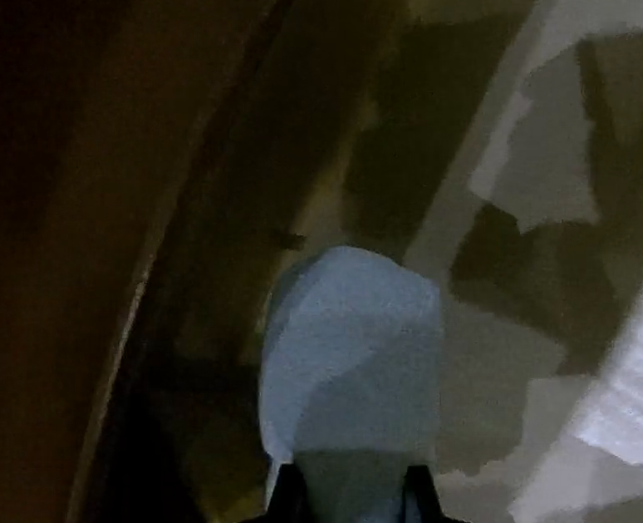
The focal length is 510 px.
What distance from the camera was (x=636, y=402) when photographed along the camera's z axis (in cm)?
13.2

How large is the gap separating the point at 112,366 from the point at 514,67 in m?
0.186

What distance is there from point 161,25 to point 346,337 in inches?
2.91

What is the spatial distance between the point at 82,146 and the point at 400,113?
0.580 feet

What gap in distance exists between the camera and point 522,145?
183 millimetres

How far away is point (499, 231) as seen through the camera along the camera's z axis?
18.2cm

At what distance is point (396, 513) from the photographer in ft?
0.309

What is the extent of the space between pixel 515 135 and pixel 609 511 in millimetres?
141

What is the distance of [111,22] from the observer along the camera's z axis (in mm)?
73

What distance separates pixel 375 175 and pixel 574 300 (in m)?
0.109

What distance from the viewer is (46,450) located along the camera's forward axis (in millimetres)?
92

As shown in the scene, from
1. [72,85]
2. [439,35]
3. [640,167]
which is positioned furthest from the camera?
[439,35]

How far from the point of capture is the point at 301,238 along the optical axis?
0.252 metres

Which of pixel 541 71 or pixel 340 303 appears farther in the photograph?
pixel 541 71

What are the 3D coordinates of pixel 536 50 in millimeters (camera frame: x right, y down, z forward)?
(86, -91, 187)

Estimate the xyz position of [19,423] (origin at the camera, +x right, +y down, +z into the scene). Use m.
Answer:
(-0.062, 0.030, 0.086)

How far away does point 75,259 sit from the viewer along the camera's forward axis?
0.279 ft

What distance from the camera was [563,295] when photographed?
0.519ft

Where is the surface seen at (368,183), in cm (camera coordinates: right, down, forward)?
(2.1, -3.6, 23.4)

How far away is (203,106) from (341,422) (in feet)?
0.225

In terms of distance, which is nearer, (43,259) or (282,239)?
(43,259)

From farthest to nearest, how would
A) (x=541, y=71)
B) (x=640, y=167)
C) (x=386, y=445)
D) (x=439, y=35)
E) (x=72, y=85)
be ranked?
(x=439, y=35), (x=541, y=71), (x=640, y=167), (x=386, y=445), (x=72, y=85)

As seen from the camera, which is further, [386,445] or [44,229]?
[386,445]
